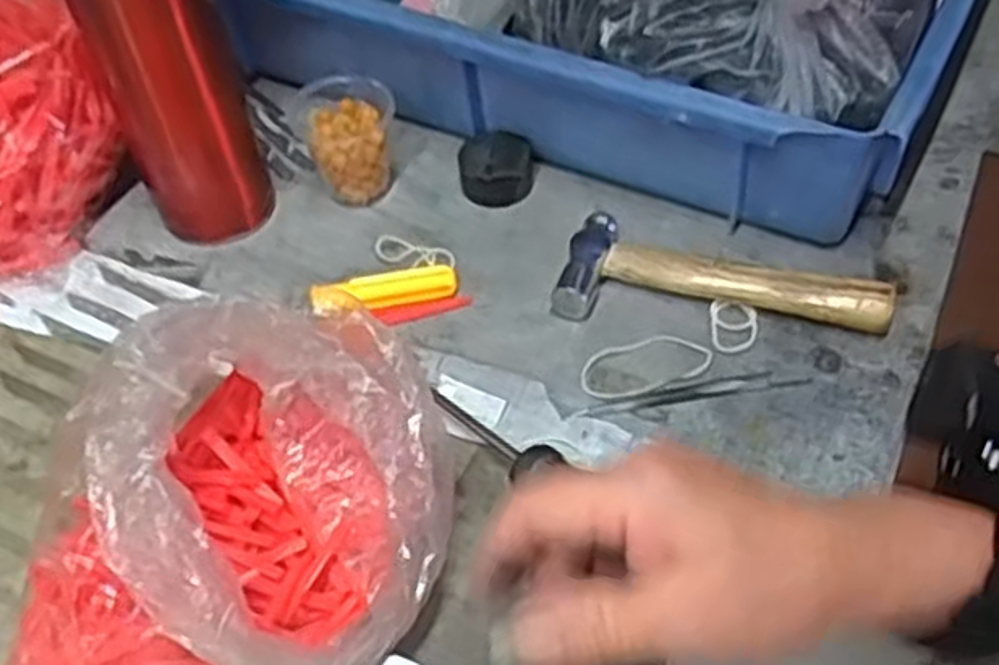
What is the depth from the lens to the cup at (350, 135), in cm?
54.8
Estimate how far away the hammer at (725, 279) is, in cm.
50.3
